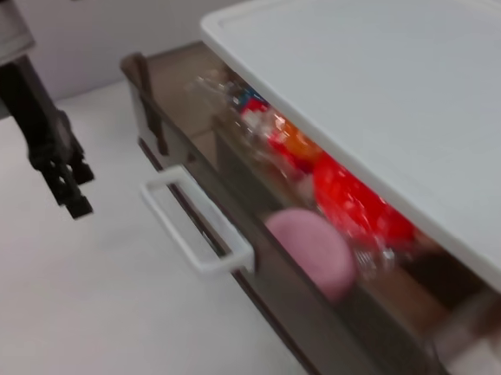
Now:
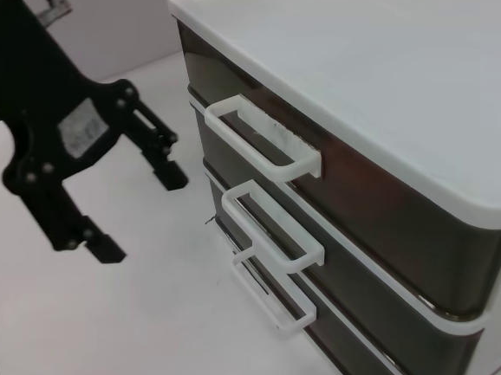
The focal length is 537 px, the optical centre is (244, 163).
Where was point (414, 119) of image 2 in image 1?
[452, 182]
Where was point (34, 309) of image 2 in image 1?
[37, 319]
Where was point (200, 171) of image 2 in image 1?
hidden
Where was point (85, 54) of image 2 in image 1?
[95, 56]
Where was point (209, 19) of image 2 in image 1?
[243, 54]
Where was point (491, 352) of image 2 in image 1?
out of view
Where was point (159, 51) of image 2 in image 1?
hidden
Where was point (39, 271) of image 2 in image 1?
[43, 280]
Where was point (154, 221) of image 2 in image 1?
[161, 235]
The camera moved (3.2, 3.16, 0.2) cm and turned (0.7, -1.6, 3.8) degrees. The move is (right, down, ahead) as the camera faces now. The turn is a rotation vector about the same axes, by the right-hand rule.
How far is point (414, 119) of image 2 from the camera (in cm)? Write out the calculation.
Match in image 1: (452, 182)
Lens distortion: small
Without the rotation = (452, 182) rotated by (-0.7, 1.6, -3.8) degrees = (471, 174)
Disparity in x = 471 - 414 = 57 px
Pixels from centre = 471 - 244 = 227 px
Depth = (focal length * move right - pixels from centre * move ahead) / disparity = (537 * 3.2 - 227 * 0.2) / 57 = (1718.4 - 45.4) / 57 = 1673 / 57 = 29.4 cm
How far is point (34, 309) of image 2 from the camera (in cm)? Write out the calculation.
Match in image 1: (37, 319)
Lens distortion: small
Without the rotation = (37, 319) rotated by (-0.7, 1.6, -3.8) degrees = (64, 337)
Disparity in x = 64 - 34 = 30 px
Pixels from centre = 64 - 244 = -180 px
Depth = (focal length * move right - pixels from centre * move ahead) / disparity = (537 * 3.2 - (-180) * 0.2) / 30 = (1718.4 - (-36)) / 30 = 1754.4 / 30 = 58.5 cm
